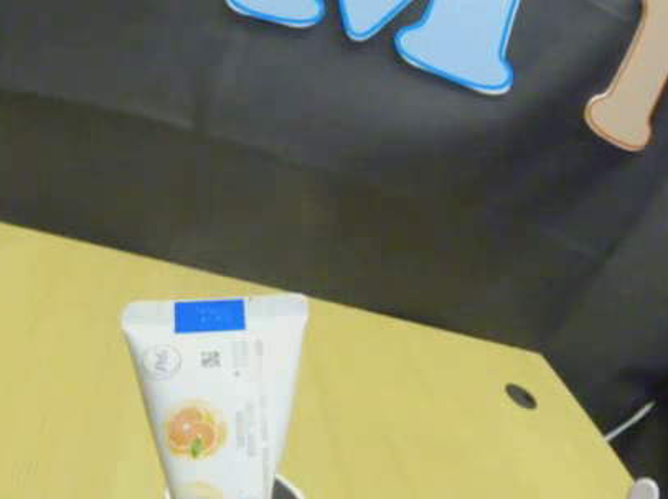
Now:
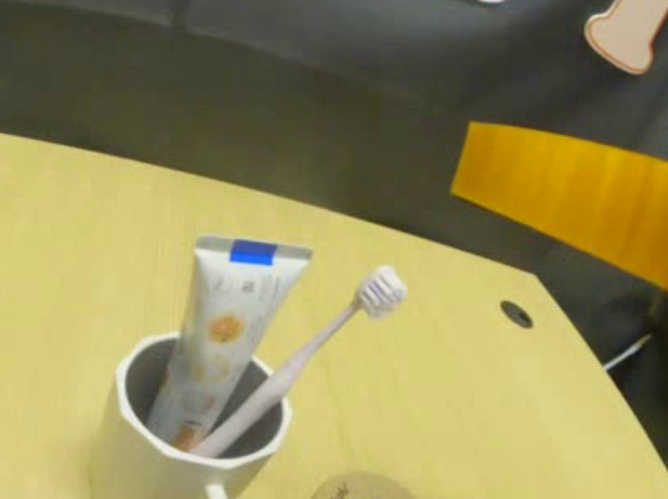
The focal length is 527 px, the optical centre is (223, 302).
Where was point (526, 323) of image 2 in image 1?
[530, 403]
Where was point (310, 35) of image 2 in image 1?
[324, 135]
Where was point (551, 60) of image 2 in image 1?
[553, 146]
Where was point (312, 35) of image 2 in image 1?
[326, 135]
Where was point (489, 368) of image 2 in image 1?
[491, 447]
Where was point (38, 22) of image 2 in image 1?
[66, 118]
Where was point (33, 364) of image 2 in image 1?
[76, 463]
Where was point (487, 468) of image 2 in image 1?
out of view
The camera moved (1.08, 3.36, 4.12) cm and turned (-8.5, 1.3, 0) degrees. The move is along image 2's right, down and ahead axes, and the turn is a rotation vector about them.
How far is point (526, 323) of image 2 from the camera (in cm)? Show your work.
Match in image 1: (530, 403)
Lens distortion: too large to triangulate
Depth by eye ≈ 68.9 cm
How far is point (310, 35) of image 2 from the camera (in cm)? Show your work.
Match in image 1: (324, 135)
Lens distortion: too large to triangulate
Depth by eye ≈ 57.7 cm
